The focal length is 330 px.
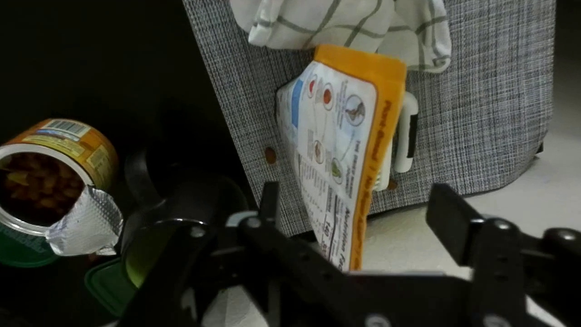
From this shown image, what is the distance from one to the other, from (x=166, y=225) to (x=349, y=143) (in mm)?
154

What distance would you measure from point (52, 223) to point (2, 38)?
155 millimetres

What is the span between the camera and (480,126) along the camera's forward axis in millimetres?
352

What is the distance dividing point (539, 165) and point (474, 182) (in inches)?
3.25

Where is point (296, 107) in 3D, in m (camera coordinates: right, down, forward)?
(0.003, -0.039, 0.228)

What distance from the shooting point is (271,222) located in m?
0.125

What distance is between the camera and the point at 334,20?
0.233 m

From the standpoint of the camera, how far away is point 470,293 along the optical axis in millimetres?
81

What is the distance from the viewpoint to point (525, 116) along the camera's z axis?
0.348 metres

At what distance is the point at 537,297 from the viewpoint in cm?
11.8

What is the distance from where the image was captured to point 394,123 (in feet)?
0.450

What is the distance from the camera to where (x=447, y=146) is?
360 millimetres

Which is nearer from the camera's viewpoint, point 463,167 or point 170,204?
point 170,204

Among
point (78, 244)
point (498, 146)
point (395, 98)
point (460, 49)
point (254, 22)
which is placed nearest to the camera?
point (395, 98)

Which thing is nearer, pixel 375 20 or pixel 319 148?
pixel 319 148

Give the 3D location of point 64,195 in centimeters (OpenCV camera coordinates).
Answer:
(-20.0, 2.7, 29.2)

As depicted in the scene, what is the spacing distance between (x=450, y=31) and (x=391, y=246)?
0.755 ft

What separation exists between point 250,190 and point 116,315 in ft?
0.773

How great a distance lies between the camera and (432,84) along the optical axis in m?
0.329

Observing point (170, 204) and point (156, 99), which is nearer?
point (170, 204)

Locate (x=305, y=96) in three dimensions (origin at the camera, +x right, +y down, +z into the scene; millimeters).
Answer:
(8, -42, 209)

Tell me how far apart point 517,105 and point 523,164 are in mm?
72

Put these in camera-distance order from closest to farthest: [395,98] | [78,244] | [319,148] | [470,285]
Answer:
[470,285], [395,98], [319,148], [78,244]
